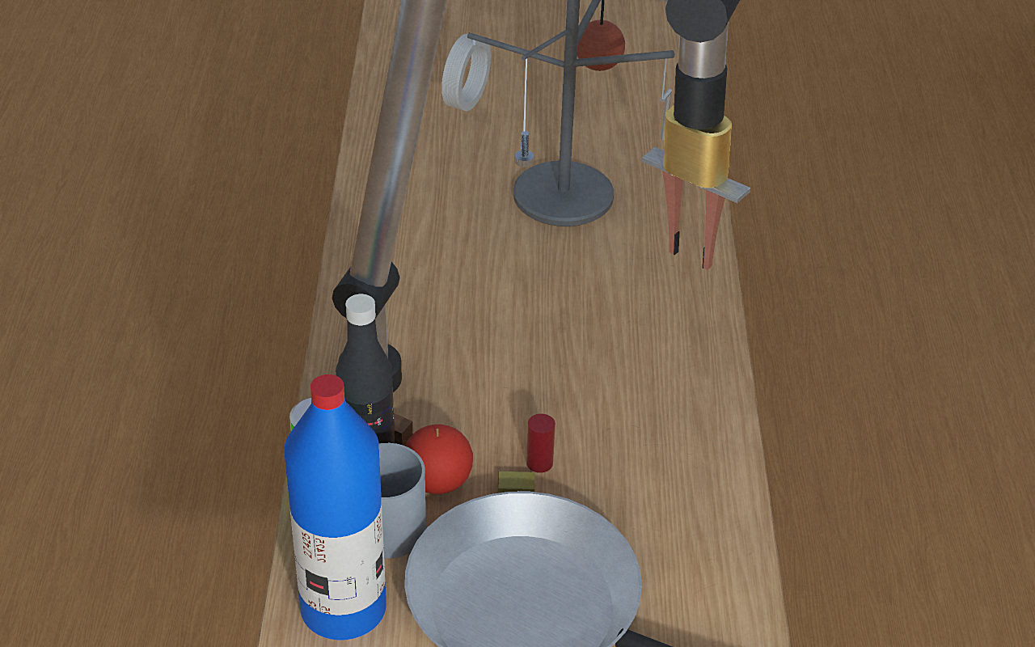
The depth at the bottle located at column 336, row 515 is 1.52 m.
Going straight from the bolt located at column 524, row 154 to the ball located at column 601, row 43 covers 0.22 m.
The block located at column 515, row 481 is at a depth of 1.79 m.
The offset in depth of the surface at column 843, row 521 relative to the surface at column 672, row 628 is 0.95 m.
